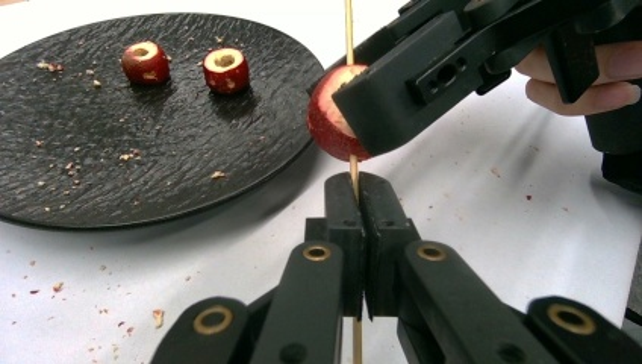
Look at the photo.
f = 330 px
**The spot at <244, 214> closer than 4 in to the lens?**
No

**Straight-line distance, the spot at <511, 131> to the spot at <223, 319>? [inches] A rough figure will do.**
9 in

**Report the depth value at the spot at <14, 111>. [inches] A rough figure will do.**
7 in

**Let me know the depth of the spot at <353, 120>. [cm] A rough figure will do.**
9 cm

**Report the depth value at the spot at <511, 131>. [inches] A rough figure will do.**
9 in

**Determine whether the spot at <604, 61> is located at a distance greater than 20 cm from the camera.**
No

